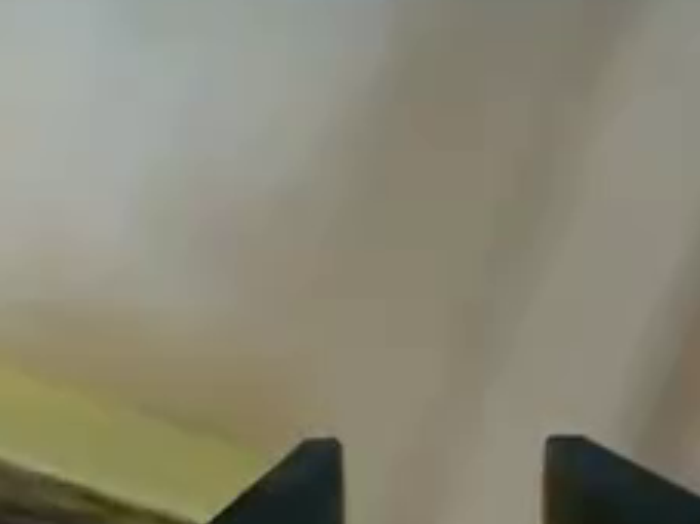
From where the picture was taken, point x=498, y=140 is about 24.8 cm away.
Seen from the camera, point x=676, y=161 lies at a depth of 25.0 cm.
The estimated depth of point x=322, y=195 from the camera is 24.9 cm.
